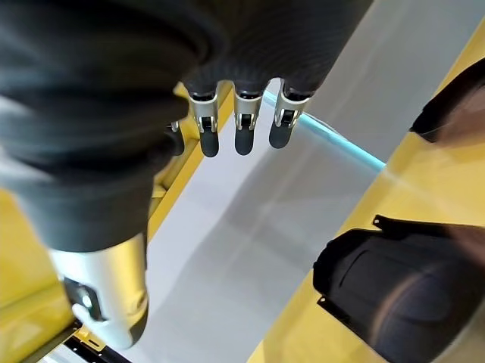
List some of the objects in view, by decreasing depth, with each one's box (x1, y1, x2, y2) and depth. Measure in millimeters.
black plastic part: [410, 58, 485, 143], 365 mm
black plastic part: [313, 216, 485, 363], 233 mm
black plastic part: [235, 126, 254, 156], 181 mm
black plastic part: [199, 128, 219, 157], 172 mm
black plastic part: [269, 122, 292, 149], 162 mm

